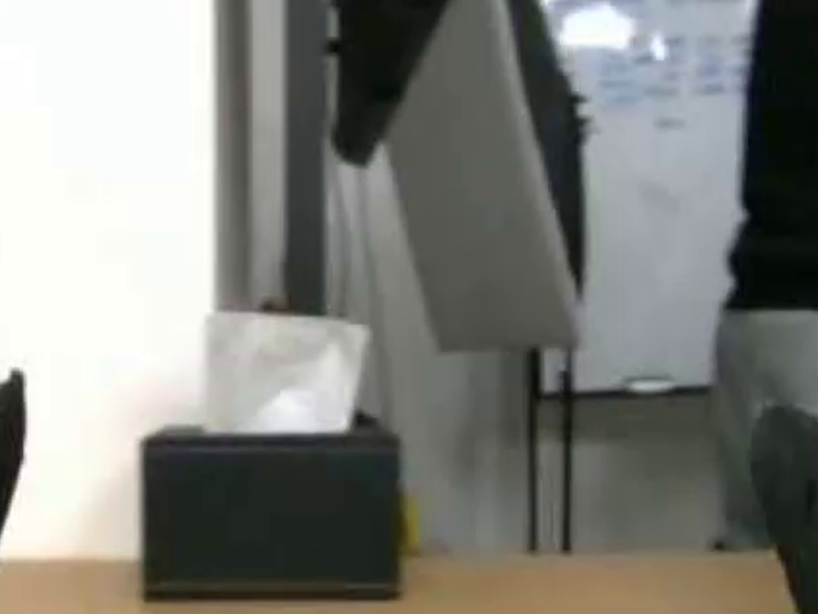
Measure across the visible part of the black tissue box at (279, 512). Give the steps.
Real span ≈ 19.5 cm
Edge pixels: (142, 512), (401, 512)
Span in the image = 401 − 142 = 259 px
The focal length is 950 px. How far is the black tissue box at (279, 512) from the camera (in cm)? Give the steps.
Distance = focal length × real span ÷ span in the image = 950 × 19.5 ÷ 259 = 71.5 cm
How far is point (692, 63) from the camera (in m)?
2.723
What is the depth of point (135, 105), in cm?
85.1
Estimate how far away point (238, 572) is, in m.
0.719
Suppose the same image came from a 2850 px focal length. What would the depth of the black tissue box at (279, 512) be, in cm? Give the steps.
Distance = focal length × real span ÷ span in the image = 2850 × 19.5 ÷ 259 = 214.6 cm
